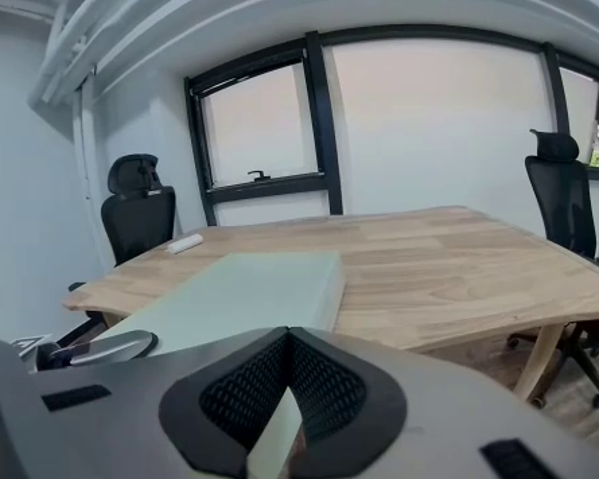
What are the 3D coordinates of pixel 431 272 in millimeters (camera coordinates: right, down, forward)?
(239, 62, 333)

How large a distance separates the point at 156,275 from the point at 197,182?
0.919 metres

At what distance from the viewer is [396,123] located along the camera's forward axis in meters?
0.937

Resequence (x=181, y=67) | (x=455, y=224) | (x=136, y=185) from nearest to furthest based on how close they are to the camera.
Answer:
(x=455, y=224), (x=136, y=185), (x=181, y=67)

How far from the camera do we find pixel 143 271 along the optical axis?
0.531 meters

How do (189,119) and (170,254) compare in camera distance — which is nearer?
(170,254)

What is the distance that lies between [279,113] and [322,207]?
0.612m

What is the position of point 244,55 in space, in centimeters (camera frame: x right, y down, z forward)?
(-33.1, -110.8, 93.8)

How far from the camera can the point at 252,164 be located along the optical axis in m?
1.197

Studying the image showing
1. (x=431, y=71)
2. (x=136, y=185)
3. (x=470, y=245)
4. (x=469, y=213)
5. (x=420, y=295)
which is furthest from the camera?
(x=431, y=71)

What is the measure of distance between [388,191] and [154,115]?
1.436 meters

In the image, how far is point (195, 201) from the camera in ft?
4.012

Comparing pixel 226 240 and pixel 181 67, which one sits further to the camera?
pixel 181 67

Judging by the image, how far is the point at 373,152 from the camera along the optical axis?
3.332 ft

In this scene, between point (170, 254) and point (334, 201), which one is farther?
point (334, 201)

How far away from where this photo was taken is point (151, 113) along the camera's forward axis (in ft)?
3.001

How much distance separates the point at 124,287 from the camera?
0.433 metres

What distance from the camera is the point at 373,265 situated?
1.298ft

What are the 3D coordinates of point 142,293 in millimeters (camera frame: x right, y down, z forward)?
(-362, 131, 395)

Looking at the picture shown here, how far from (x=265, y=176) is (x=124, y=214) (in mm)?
789

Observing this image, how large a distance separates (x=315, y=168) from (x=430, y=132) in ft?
2.208

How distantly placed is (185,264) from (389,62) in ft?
4.439

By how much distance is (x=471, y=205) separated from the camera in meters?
0.975
